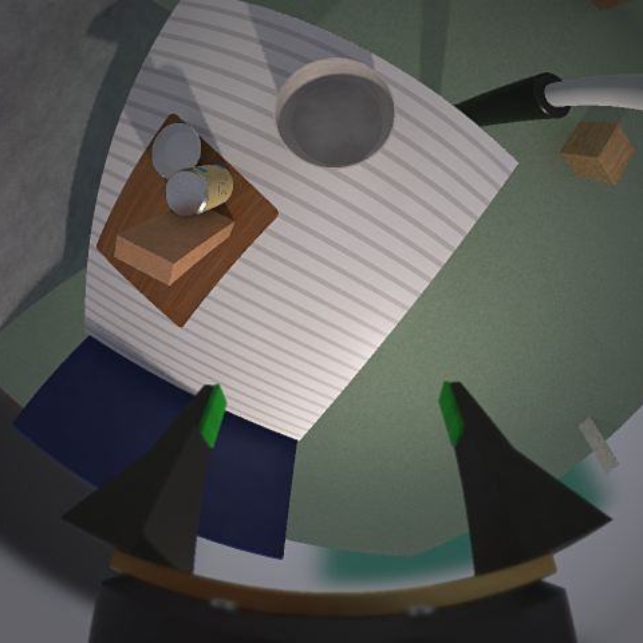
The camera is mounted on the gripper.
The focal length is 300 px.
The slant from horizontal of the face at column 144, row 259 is 0 deg.
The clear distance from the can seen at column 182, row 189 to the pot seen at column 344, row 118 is 120 millimeters.
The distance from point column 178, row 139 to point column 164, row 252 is 259 millimeters.
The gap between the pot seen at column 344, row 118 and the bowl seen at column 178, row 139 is 150 millimeters.
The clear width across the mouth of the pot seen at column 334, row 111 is 145 millimeters.
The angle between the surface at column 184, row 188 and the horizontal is 0 deg.
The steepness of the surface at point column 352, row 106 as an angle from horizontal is 0 deg.
